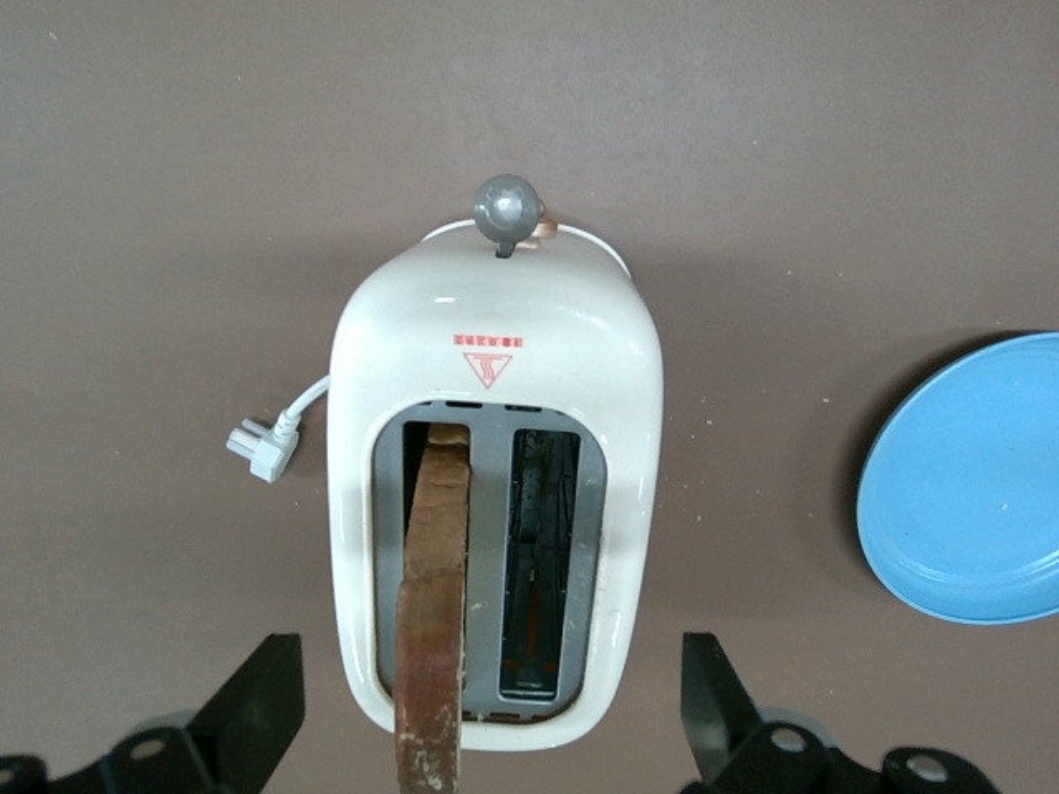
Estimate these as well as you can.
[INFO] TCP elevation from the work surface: 24.9 centimetres
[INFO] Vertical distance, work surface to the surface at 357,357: 16.3 centimetres
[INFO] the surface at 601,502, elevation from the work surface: 16.1 centimetres
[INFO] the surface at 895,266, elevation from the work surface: 0.0 centimetres
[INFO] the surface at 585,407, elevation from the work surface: 16.2 centimetres
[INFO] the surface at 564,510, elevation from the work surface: 14.9 centimetres
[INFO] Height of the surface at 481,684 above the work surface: 15.9 centimetres
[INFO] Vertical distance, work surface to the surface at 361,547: 16.1 centimetres
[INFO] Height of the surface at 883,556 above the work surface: 1.6 centimetres
